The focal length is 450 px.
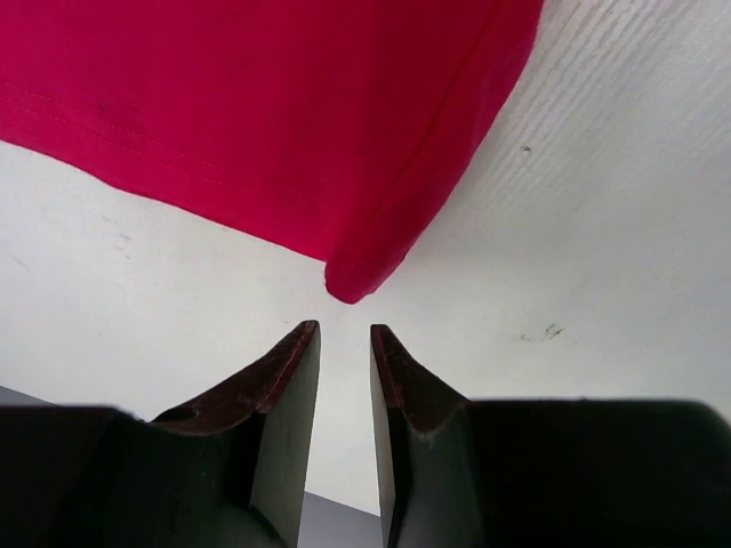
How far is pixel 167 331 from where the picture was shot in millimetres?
245

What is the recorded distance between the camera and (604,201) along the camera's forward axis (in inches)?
5.47

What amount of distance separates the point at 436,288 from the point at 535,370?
67mm

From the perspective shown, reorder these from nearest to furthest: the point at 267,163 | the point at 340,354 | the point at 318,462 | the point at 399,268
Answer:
1. the point at 267,163
2. the point at 399,268
3. the point at 340,354
4. the point at 318,462

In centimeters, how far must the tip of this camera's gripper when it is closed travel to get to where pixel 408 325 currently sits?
5.8

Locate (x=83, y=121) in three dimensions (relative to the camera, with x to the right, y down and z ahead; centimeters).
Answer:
(-9.6, -5.5, 15.3)

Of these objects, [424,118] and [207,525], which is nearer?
[207,525]

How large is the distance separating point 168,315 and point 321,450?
150 millimetres

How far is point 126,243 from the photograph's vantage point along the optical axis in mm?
199

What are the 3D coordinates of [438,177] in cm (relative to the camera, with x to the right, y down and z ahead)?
(2.4, -3.2, 13.8)

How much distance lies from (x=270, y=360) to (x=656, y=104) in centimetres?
12.0

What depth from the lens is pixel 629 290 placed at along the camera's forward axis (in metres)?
0.161

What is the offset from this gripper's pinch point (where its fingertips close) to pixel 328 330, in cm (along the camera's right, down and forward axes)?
(-1.0, 0.7, 6.5)

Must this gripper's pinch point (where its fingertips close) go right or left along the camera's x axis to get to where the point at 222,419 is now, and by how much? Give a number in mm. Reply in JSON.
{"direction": "left", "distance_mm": 17}

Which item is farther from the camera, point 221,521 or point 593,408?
point 221,521

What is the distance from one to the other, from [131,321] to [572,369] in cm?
22.8

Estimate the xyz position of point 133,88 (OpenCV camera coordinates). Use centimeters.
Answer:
(-7.2, -6.1, 14.0)

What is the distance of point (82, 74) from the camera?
5.51 inches

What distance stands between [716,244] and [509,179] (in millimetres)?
70

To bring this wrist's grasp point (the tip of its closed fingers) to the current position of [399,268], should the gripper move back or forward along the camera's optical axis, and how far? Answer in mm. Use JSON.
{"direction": "forward", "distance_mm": 28}

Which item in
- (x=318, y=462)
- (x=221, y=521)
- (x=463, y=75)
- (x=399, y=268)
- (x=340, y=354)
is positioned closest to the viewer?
(x=221, y=521)

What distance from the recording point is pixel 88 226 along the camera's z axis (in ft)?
0.645

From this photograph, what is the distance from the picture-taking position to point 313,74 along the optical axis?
126 millimetres

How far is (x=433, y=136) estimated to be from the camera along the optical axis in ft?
0.428

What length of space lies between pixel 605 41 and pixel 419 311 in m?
0.116

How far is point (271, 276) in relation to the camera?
195 millimetres

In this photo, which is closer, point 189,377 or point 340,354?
point 340,354
